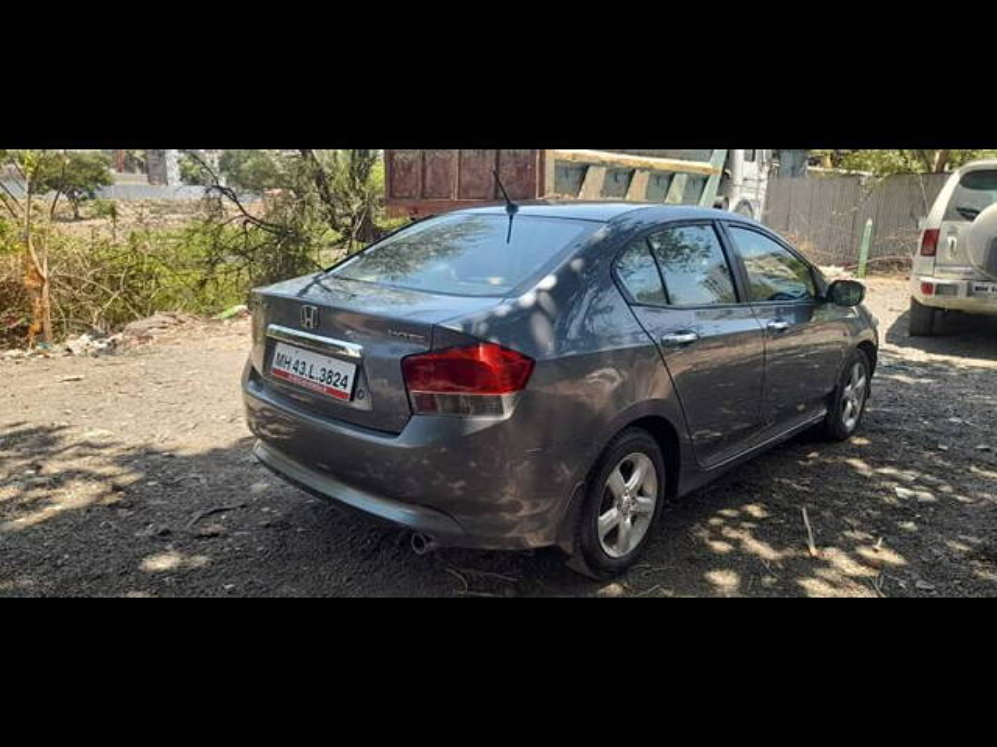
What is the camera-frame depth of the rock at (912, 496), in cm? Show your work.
Opposite edges: (893, 491), (936, 499)
Physical size across the line of sight ≈ 25.6 cm
Size in pixels = √((936 - 893)² + (499 - 491)²) = 44 px
Focal length ≈ 720 px
Depth = focal length · physical size / size in pixels = 720 · 25.6 / 44 = 418.9 cm
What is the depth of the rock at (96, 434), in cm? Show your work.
Opposite edges: (84, 434), (113, 433)
Physical size across the line of sight ≈ 20.4 cm
Size in pixels = √((113 - 84)² + (434 - 433)²) = 29 px
Depth = focal length · physical size / size in pixels = 720 · 20.4 / 29 = 506.5 cm
